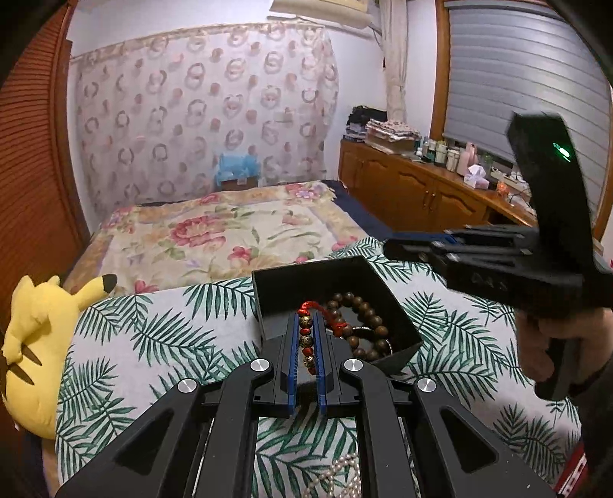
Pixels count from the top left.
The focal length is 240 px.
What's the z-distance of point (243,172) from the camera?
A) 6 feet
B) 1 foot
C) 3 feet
A
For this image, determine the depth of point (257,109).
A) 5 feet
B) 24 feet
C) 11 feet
A
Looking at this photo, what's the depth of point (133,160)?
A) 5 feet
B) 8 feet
A
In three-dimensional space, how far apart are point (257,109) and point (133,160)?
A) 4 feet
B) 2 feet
A
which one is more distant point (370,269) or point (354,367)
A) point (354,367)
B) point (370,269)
B
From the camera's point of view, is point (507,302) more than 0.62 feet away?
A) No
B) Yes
A
